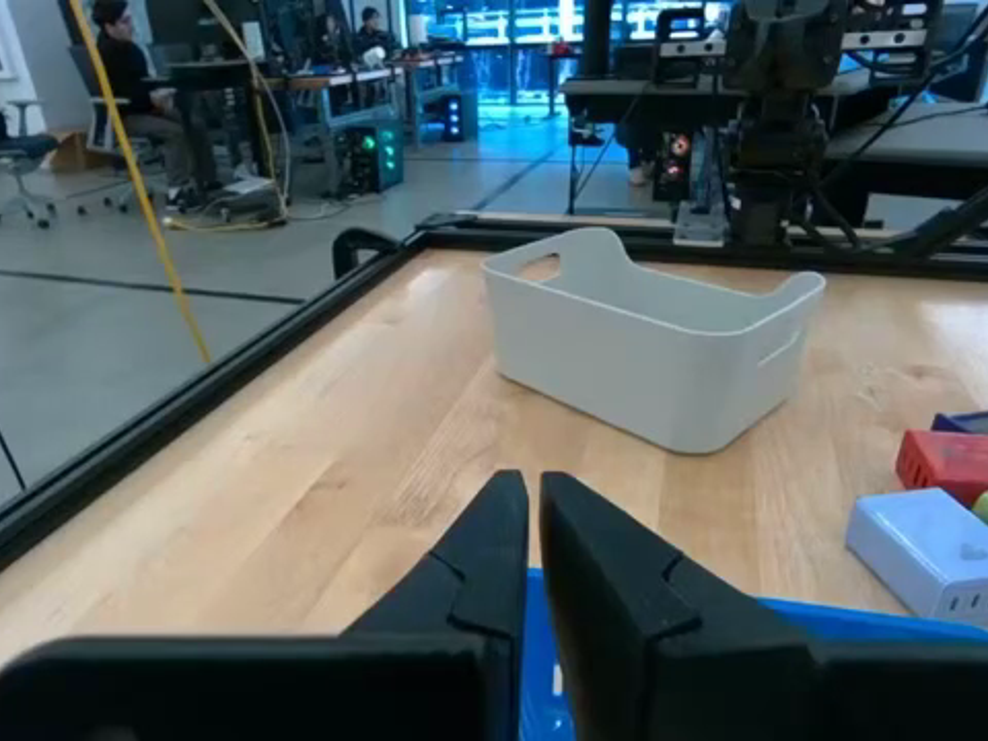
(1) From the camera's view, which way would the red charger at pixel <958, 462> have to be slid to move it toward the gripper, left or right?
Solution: Left.
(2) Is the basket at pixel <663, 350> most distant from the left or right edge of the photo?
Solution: Left.
